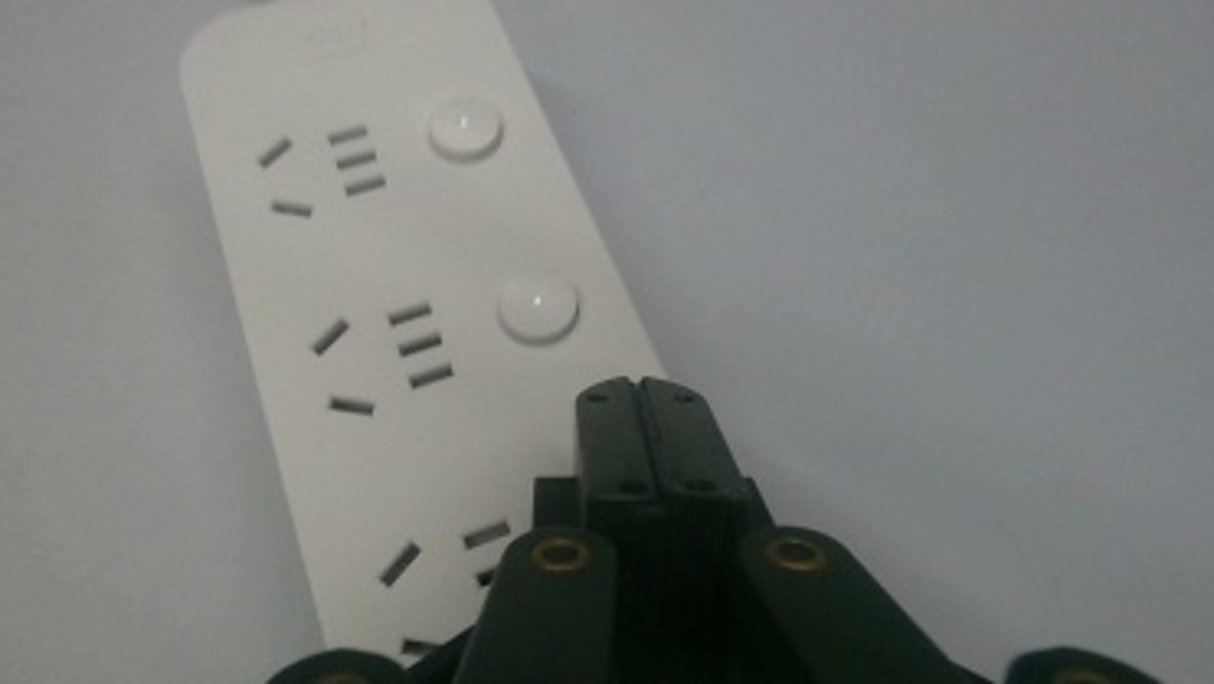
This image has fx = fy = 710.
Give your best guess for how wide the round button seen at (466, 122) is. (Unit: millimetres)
Around 14 mm
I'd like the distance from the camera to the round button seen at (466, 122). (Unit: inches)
Around 5.4 in
